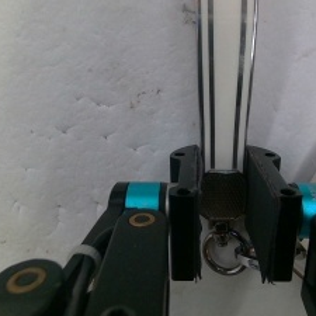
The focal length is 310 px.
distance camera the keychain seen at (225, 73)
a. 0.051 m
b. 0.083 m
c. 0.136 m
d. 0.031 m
b. 0.083 m
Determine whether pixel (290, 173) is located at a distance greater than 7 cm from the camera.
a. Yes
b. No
a. Yes
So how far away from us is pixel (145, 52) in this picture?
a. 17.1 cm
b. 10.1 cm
b. 10.1 cm
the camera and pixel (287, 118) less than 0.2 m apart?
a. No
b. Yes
b. Yes
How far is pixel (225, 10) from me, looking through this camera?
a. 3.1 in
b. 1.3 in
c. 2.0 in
a. 3.1 in
